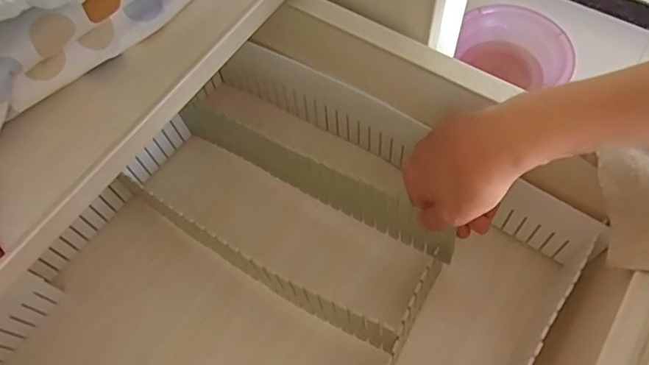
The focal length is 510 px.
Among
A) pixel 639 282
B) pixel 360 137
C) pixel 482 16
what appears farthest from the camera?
pixel 482 16

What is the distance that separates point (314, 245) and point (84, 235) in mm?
226

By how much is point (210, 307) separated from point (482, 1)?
1644 mm

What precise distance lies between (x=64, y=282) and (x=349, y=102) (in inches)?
12.77

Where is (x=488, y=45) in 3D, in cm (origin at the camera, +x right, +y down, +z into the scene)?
(48.2, -40.2, 151.4)

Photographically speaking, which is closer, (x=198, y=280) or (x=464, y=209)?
(x=464, y=209)

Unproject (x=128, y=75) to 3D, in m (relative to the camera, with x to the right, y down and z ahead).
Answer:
(-0.137, -0.075, 0.359)

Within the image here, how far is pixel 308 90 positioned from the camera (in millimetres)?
510

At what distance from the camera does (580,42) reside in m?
1.761

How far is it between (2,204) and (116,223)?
0.714 feet

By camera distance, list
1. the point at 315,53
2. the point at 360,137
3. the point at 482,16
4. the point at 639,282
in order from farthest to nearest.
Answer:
1. the point at 482,16
2. the point at 360,137
3. the point at 315,53
4. the point at 639,282

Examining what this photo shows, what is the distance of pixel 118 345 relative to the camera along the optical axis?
18.53 inches

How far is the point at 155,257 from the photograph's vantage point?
503mm

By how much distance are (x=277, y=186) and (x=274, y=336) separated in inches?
5.72

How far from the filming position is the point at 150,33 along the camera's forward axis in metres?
0.354

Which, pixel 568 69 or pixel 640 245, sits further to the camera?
pixel 568 69

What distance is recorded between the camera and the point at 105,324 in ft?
1.581

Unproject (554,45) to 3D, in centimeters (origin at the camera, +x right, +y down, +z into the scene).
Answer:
(65.9, -39.1, 147.4)

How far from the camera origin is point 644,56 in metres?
1.677

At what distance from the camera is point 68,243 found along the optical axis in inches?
19.44

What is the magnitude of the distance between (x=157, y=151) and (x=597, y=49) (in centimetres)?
167.9

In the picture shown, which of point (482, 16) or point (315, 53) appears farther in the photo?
point (482, 16)

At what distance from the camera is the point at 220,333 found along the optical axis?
463 mm
